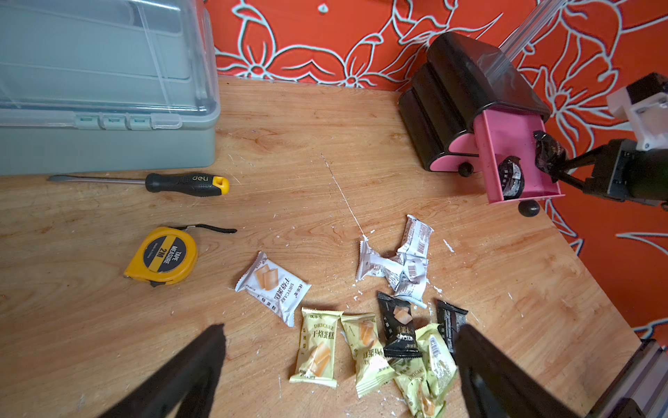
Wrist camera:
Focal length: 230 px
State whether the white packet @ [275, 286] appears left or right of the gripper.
left

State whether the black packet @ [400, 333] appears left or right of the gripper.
right

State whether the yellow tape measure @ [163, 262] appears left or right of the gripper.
left

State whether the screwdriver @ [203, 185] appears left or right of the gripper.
left

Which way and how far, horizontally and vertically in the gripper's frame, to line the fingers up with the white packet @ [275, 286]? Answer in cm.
7.8 centimeters left and 13.4 centimeters down

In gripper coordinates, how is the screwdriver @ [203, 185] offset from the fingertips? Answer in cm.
18.3 centimeters left, 3.7 centimeters down and 23.3 centimeters forward

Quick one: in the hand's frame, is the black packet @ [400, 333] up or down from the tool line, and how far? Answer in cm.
18.4 centimeters down

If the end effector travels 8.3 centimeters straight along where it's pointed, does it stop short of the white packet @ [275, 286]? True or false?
true

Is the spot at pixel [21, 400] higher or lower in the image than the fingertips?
lower

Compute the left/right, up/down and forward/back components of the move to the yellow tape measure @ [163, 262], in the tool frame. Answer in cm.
19.7 centimeters left, 8.9 centimeters down and 14.6 centimeters forward

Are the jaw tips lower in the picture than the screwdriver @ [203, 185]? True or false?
true

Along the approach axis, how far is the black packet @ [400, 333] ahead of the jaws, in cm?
about 13.2 centimeters

